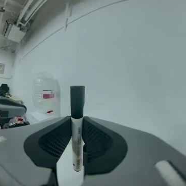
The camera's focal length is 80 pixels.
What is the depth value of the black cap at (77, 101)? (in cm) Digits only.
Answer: 9.8
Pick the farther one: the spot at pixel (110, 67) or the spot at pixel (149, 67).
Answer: spot at pixel (110, 67)
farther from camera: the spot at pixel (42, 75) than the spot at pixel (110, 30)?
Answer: yes
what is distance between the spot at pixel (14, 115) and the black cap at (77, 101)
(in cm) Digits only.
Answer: 20.0
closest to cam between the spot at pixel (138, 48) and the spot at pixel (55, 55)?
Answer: spot at pixel (138, 48)
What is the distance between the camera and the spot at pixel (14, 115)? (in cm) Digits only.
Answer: 14.4
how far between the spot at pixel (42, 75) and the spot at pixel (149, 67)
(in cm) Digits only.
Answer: 101.8
